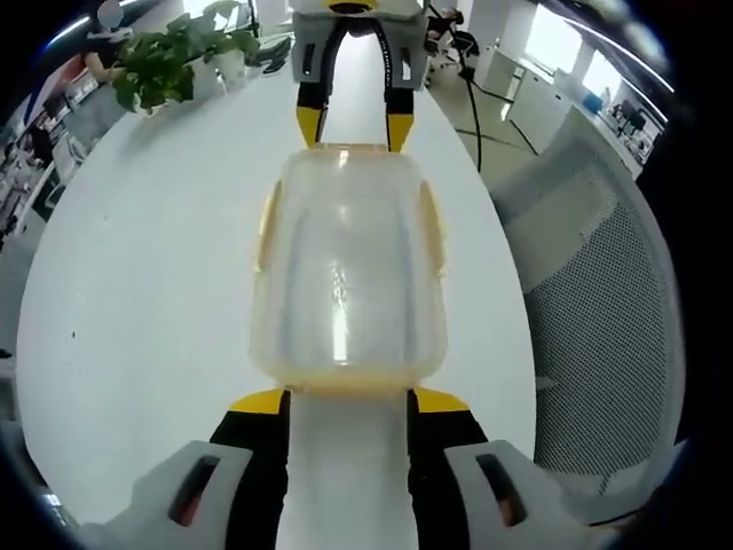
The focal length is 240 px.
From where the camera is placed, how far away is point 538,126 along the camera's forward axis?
5.230 feet

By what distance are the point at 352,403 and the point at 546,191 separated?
30.4cm

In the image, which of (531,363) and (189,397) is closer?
(189,397)

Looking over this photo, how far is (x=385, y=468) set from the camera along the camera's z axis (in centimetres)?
14.6

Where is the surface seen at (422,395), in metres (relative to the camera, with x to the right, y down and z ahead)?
(0.027, 0.050, 0.093)

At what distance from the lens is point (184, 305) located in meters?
0.194

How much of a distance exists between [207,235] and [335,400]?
21.2 cm

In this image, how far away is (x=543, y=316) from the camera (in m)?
0.218

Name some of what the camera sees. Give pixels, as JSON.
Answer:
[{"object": "clear plastic container", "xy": [346, 275]}, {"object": "white table", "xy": [139, 298]}, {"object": "grey mesh chair", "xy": [596, 298]}, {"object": "potted plant", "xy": [172, 56]}]

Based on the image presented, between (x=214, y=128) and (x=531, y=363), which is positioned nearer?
(x=531, y=363)

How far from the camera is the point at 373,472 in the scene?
144 millimetres

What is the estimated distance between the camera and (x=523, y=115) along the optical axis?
1764mm

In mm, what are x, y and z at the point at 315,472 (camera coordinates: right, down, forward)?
(-34, 152, 142)

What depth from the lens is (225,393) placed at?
16.4 centimetres

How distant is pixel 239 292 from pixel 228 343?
4.7 centimetres

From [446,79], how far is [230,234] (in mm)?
3690

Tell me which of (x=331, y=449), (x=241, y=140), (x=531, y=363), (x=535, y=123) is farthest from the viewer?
(x=535, y=123)

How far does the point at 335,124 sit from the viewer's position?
31.9 cm
